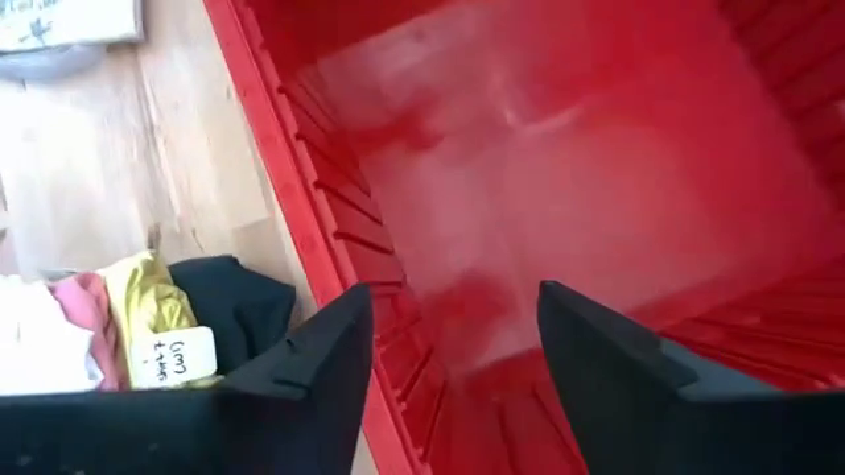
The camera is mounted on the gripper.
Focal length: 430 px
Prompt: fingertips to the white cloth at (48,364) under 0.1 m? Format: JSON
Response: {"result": false}

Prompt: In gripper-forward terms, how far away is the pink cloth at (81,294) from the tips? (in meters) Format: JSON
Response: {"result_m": 0.155}

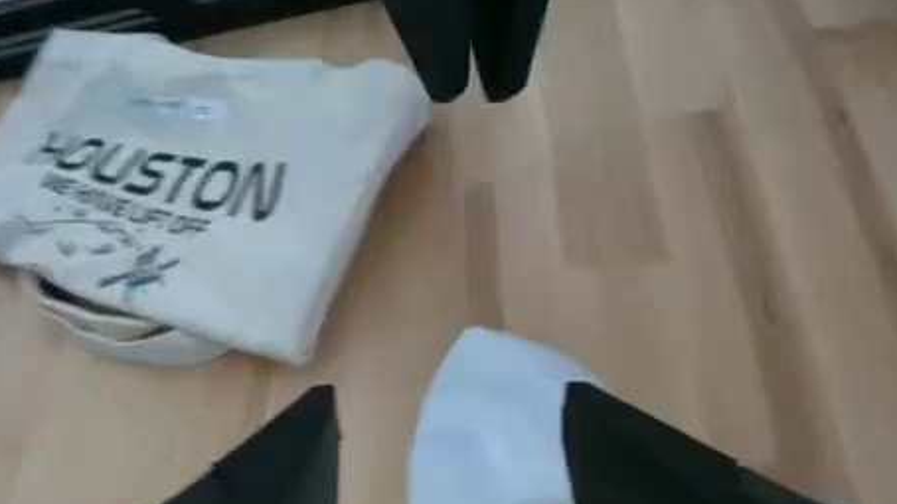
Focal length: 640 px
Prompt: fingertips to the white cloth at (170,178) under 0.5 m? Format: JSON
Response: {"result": true}

